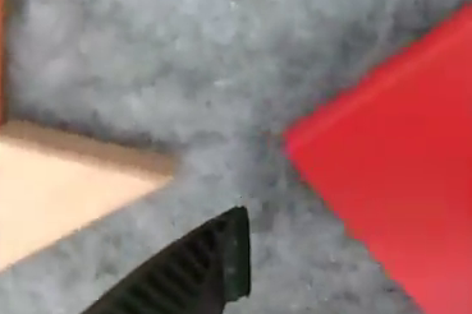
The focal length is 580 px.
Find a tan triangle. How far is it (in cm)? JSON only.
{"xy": [53, 188], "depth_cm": 10.9}
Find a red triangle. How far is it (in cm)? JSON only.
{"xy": [462, 149], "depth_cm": 10.2}
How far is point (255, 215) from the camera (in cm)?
12.1
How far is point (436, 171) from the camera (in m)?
0.104
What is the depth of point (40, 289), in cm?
13.0
